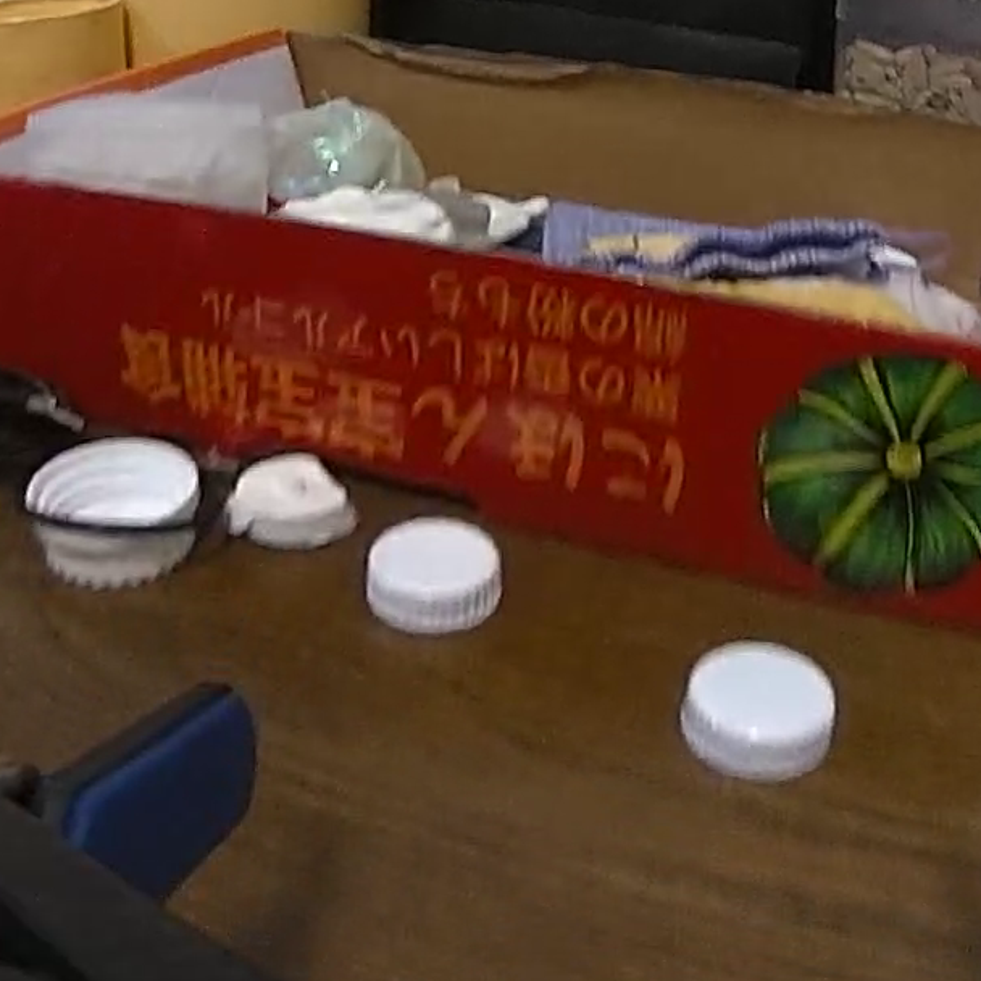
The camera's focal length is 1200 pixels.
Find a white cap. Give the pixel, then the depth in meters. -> (757, 710), 0.222 m
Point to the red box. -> (584, 404)
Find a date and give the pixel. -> There isn't a date in this view.
